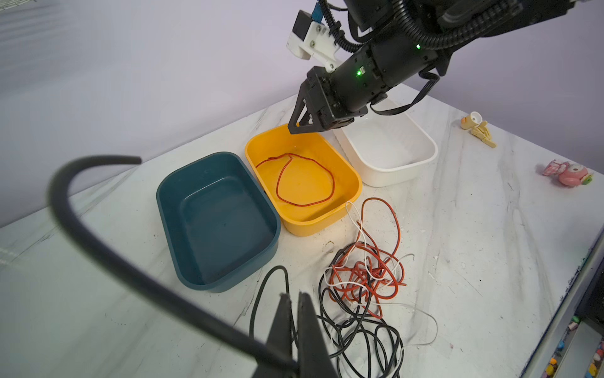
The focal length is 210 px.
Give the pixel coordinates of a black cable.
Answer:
(277, 267)

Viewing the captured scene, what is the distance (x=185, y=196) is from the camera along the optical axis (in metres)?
0.45

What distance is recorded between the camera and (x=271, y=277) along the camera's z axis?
1.158ft

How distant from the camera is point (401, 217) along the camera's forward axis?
15.98 inches

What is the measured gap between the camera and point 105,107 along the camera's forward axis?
457mm

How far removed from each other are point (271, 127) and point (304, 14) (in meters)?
0.34

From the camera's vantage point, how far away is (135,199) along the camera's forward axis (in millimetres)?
466

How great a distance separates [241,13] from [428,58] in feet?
1.57

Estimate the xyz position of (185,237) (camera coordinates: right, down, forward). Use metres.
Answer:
(-0.204, 0.089, 0.392)

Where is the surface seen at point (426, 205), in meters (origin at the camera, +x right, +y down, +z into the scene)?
(0.256, 0.036, 0.418)

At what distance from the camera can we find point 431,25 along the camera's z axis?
190 millimetres

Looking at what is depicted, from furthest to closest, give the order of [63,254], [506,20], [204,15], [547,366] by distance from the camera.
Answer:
[204,15]
[63,254]
[547,366]
[506,20]

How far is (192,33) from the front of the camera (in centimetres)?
47.2

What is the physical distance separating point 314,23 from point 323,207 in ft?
0.92

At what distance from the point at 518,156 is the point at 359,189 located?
421mm

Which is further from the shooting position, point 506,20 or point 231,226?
point 231,226

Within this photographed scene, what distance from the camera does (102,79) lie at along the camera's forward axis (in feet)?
1.41

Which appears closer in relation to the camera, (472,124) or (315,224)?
(315,224)
